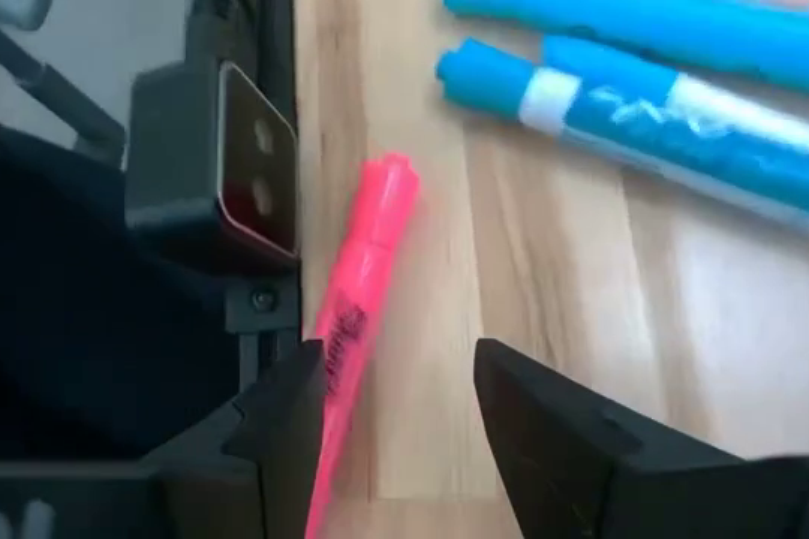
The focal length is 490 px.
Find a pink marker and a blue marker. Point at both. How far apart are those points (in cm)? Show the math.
Pink marker: at (346, 322), depth ≈ 13.1 cm
Blue marker: at (763, 172), depth ≈ 11.7 cm
Gap across the image ≈ 10.8 cm
Depth gap = 13.1 − 11.7 = 1.4 cm
Distance = √(gap across the image² + depth gap²) = √(10.8² + 1.4²) = 10.9 cm
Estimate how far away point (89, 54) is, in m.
0.980
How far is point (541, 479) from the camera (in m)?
0.076
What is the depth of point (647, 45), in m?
0.137
